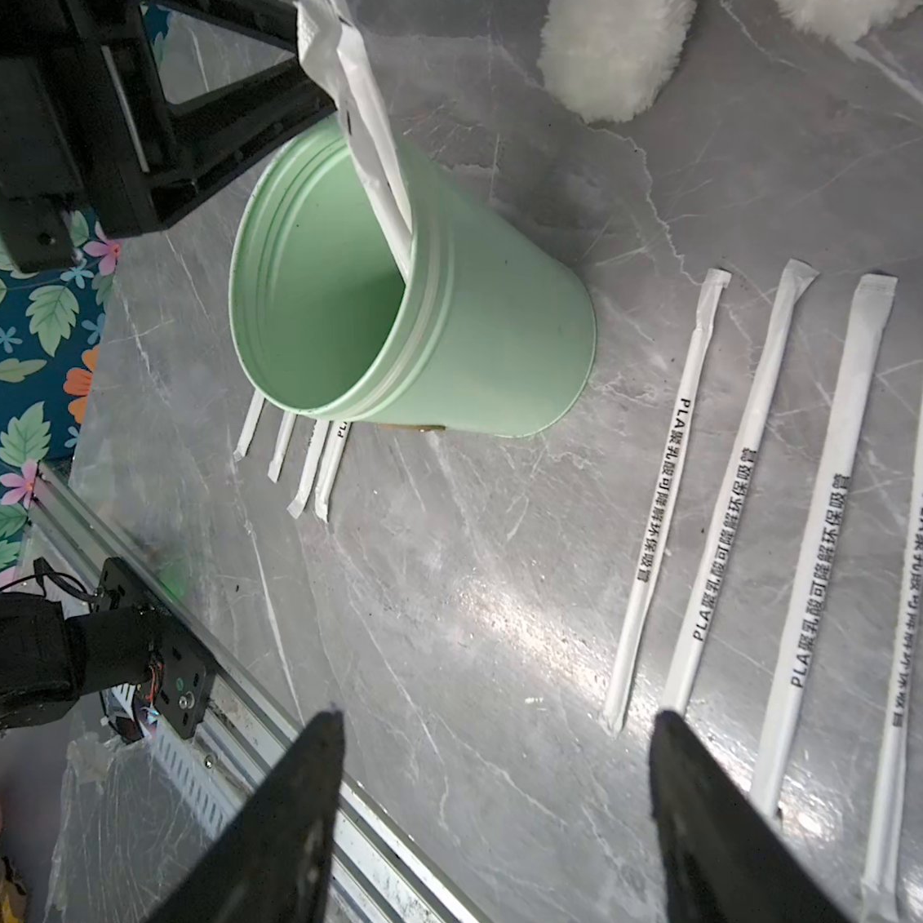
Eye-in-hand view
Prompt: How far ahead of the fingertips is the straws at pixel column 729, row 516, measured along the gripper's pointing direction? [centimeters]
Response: 15.6cm.

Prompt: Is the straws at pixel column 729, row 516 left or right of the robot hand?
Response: Right.

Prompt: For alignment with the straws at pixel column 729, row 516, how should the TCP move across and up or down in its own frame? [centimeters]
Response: Right: 11.9cm / down: 6.4cm.

